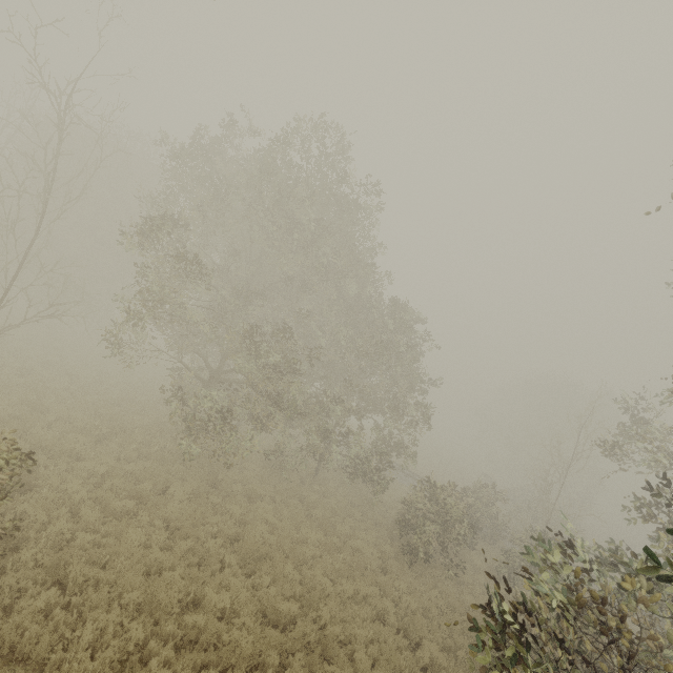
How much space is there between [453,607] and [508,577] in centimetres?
607

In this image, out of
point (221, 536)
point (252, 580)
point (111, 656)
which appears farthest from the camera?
point (221, 536)

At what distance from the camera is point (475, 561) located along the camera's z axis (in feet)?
57.1

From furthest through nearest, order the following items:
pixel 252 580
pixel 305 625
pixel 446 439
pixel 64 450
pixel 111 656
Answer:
pixel 446 439 → pixel 64 450 → pixel 252 580 → pixel 305 625 → pixel 111 656

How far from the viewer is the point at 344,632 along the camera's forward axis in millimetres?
9508

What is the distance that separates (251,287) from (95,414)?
30.8 feet

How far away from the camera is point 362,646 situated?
8945mm

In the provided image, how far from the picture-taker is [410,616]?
10758 mm

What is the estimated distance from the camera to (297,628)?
8.36 metres

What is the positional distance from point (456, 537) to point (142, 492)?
12681 mm

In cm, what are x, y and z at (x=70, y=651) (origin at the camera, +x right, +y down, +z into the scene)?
(-483, 573, 612)

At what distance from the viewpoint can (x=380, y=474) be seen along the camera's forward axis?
1691 cm

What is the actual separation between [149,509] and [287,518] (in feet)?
18.8

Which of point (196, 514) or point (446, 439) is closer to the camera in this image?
point (196, 514)

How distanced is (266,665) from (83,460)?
9.17m

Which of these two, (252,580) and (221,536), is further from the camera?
(221,536)

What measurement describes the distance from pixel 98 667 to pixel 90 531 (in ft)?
12.6

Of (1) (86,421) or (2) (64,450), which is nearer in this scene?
(2) (64,450)

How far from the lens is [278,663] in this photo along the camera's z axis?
762 cm

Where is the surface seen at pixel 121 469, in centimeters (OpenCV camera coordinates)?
(-791, 490, 1238)

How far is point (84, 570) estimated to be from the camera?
24.4 ft
